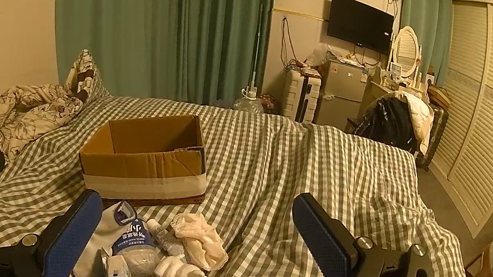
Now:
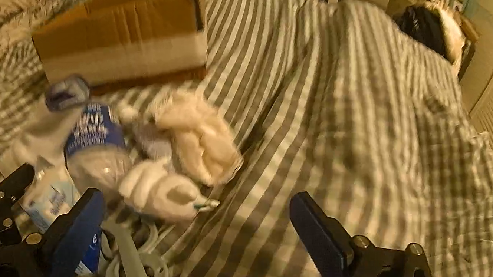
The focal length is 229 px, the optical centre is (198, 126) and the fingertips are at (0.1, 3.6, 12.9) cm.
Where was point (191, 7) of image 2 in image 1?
[199, 159]
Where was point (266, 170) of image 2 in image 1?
[243, 262]
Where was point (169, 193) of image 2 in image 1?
[189, 274]
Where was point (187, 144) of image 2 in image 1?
[194, 247]
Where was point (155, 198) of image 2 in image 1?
out of view
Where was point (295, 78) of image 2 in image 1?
[266, 201]
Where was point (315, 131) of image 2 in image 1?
[275, 239]
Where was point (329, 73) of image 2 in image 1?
[290, 196]
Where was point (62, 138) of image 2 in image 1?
[115, 238]
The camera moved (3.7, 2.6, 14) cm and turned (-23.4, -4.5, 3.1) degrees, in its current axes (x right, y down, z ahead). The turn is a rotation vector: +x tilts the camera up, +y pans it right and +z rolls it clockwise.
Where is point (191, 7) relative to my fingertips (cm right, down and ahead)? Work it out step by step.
Same point in image 1: (199, 159)
Lens distortion: too large to triangulate
Depth ≈ 21.5 cm
Right of the camera ≈ -0.7 cm
Down from the camera ≈ -12.3 cm
Offset = (right, down, depth) - fingertips = (-0.7, -12.3, 21.5) - (0.1, 3.6, 12.9) = (-0.8, -15.9, 8.6) cm
If I closed now, would that point be between the fingertips? no
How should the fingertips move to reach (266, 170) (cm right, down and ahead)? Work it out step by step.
Same point in image 1: (243, 262)
Lens distortion: too large to triangulate
Depth ≈ 17.5 cm
Right of the camera ≈ 5.4 cm
Down from the camera ≈ 3.5 cm
Offset = (right, down, depth) - fingertips = (5.4, 3.5, 17.5) - (0.1, 3.6, 12.9) = (5.3, -0.1, 4.6) cm
If I closed now, would that point be between the fingertips? no
